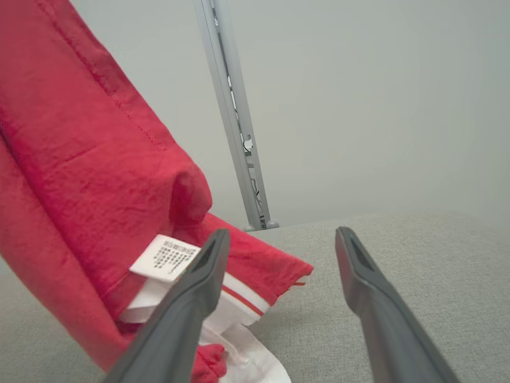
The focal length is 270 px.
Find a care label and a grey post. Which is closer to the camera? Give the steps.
Care label: at (166, 257), depth ≈ 15.9 cm
Grey post: at (234, 117), depth ≈ 69.1 cm
Depths: 15.9 < 69.1
Closer to the camera: care label
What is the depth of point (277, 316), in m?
0.280
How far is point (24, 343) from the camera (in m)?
0.295
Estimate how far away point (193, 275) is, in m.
0.082
